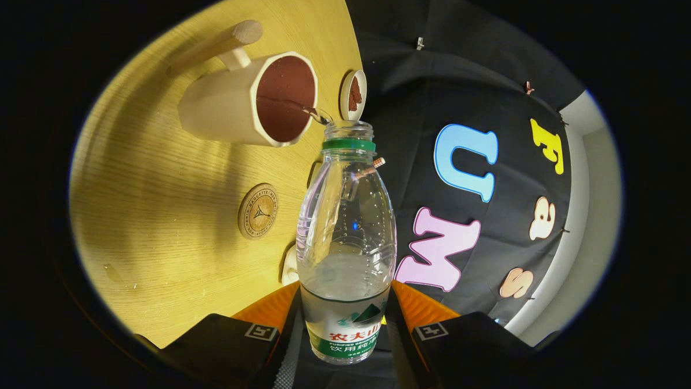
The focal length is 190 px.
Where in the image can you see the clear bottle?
(346, 235)

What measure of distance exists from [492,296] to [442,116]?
0.97 metres

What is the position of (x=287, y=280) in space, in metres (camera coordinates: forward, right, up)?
(0.351, -0.123, -0.207)

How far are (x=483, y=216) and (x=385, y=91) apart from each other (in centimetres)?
74.2

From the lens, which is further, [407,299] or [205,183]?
[205,183]

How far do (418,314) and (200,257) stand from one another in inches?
9.04

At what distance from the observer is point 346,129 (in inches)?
3.90

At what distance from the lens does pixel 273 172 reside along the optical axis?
0.29 metres

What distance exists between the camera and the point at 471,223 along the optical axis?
2.004 feet

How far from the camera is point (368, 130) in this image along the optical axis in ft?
0.33

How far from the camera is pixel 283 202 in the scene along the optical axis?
0.33m

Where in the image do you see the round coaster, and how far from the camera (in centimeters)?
[258,211], 26.4 centimeters

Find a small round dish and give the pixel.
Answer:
(353, 94)

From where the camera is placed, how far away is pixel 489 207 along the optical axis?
0.60m

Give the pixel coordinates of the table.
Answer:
(162, 177)

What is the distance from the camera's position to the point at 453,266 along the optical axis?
24.04 inches

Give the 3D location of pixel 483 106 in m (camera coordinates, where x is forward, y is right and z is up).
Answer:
(0.619, 0.641, 0.486)

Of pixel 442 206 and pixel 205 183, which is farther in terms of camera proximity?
pixel 442 206

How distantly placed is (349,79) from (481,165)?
608 millimetres

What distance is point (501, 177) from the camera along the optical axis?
0.59 m

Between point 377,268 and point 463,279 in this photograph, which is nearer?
point 377,268

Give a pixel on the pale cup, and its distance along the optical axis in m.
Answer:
(249, 99), 0.061 m
